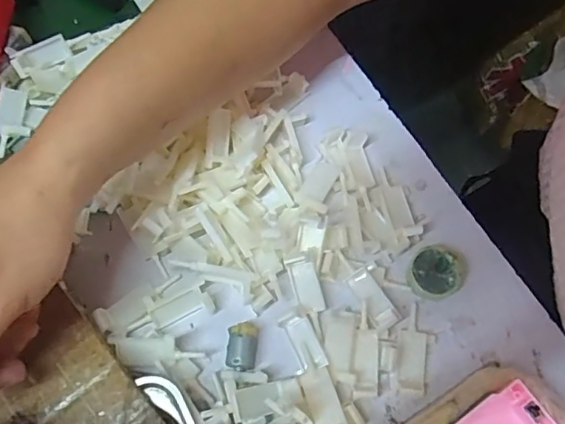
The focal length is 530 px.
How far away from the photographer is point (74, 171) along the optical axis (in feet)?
0.81

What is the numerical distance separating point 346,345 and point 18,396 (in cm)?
19.0

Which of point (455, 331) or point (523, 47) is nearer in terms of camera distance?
point (455, 331)

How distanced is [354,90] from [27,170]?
0.26m

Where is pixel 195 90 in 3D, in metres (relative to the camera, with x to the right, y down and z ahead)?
(-0.048, -0.066, 0.288)

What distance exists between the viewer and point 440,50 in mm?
1045

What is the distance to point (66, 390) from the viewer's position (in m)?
0.29

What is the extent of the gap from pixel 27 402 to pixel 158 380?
70 millimetres

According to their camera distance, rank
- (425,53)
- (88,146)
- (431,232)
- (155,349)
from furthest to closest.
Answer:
1. (425,53)
2. (431,232)
3. (155,349)
4. (88,146)

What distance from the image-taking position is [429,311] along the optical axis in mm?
346

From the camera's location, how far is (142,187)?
350mm

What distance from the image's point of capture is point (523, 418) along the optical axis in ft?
0.95

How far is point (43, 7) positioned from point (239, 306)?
0.31 m

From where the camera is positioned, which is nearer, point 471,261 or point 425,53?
point 471,261

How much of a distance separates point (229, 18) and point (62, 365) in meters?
0.21

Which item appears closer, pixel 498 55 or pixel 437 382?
pixel 437 382

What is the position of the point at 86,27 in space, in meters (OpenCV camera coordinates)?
(-0.166, -0.155, 0.442)

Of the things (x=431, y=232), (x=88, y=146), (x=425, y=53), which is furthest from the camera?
(x=425, y=53)

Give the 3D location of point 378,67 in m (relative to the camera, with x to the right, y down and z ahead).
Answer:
(0.189, -0.287, 1.046)

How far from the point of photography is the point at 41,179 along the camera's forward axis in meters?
0.24

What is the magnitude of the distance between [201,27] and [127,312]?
0.19 meters

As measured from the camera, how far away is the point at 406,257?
36.0 cm

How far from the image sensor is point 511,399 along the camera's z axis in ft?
0.96
